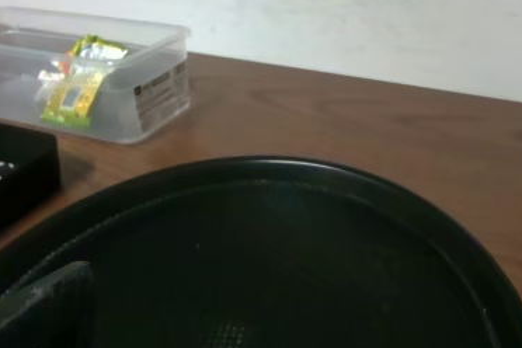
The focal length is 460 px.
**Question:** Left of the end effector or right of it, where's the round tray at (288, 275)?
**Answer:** Left.

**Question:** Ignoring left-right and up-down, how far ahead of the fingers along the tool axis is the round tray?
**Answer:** 18.2 cm.

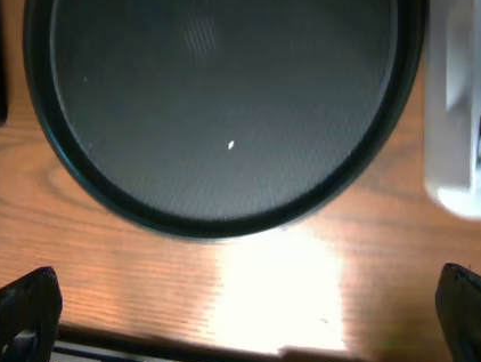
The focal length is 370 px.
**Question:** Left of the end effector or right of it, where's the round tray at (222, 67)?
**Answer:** Left.

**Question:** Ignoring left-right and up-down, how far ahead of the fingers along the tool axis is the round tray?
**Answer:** 26.1 cm.

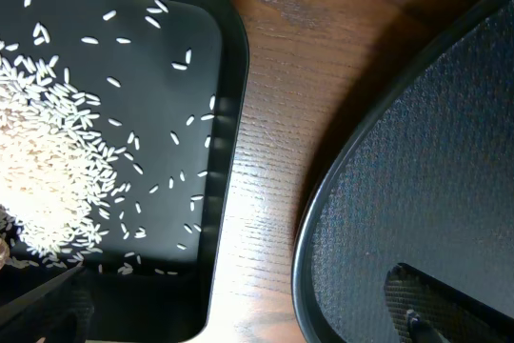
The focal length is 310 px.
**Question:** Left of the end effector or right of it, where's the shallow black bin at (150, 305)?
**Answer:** Left.

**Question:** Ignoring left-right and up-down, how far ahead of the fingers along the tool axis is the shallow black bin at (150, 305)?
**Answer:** 6.5 cm.

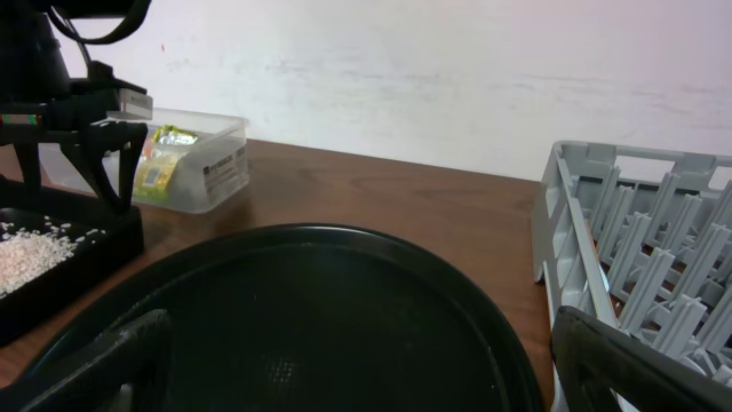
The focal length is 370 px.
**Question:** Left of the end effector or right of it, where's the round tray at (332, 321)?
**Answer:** Left.

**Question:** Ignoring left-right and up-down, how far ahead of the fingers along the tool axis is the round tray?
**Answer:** 18.2 cm.

